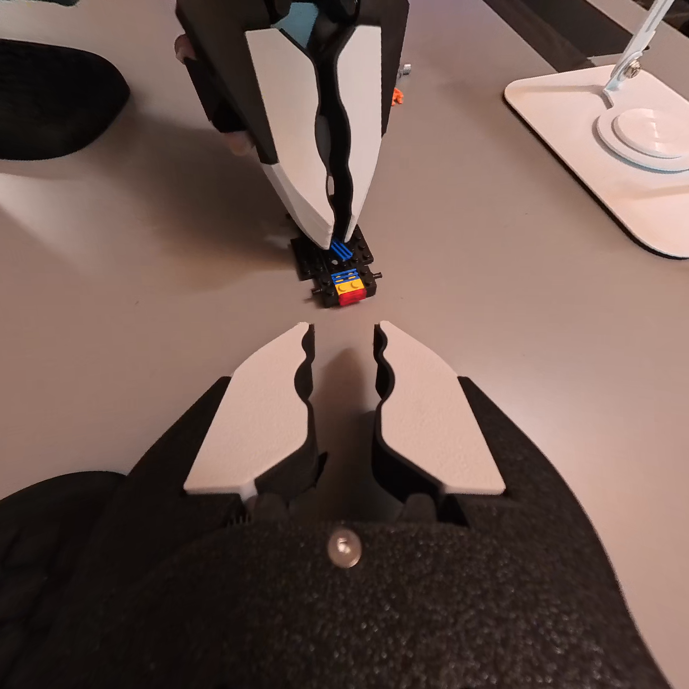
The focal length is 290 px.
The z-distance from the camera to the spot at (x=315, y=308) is 178 mm.
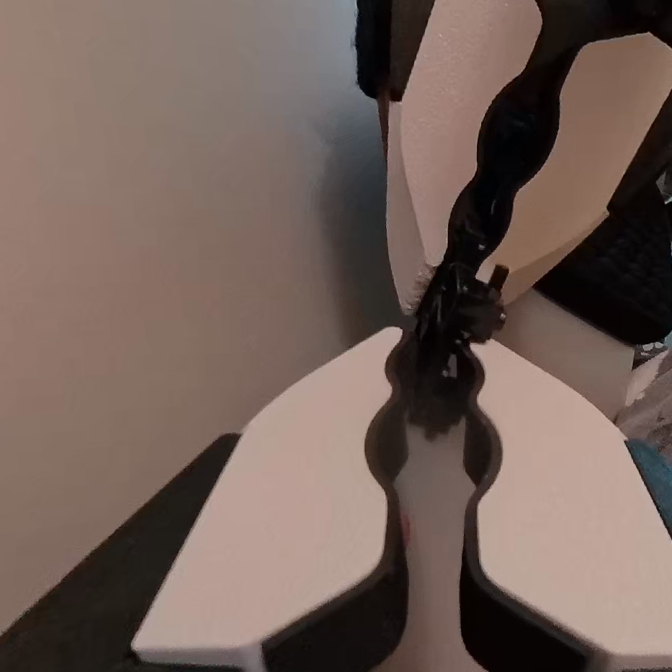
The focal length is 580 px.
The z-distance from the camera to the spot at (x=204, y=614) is 68 mm.
